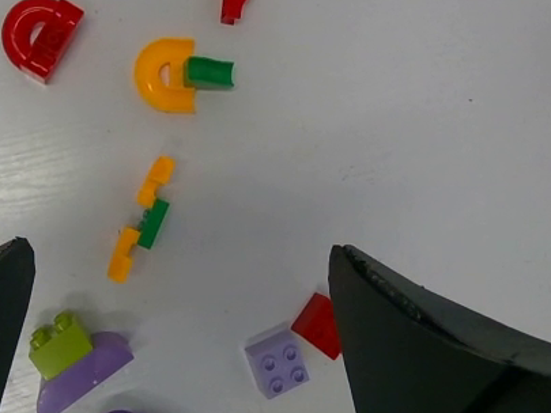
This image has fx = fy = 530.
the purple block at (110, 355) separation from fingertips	18.6 centimeters
